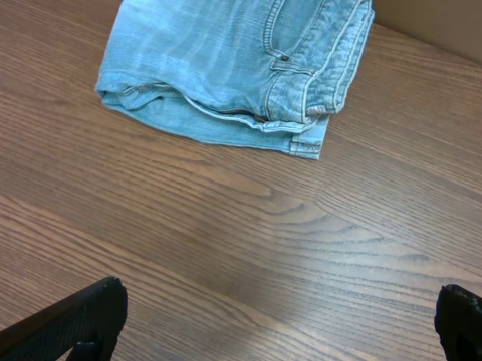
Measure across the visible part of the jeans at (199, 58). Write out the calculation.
Physical span ≈ 25.6 cm
Edges: (108, 45), (351, 81)
Span in the image = √((351 - 108)² + (81 - 45)²) = 246 px
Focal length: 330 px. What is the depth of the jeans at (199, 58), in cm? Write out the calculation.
Depth = focal length × physical span / span in the image = 330 × 25.6 / 246 = 34.3 cm
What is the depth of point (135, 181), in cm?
36.1
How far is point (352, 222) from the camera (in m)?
0.362
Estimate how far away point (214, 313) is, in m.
0.334
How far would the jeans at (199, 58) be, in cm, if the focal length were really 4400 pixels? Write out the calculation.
Depth = focal length × physical span / span in the image = 4400 × 25.6 / 246 = 457.9 cm
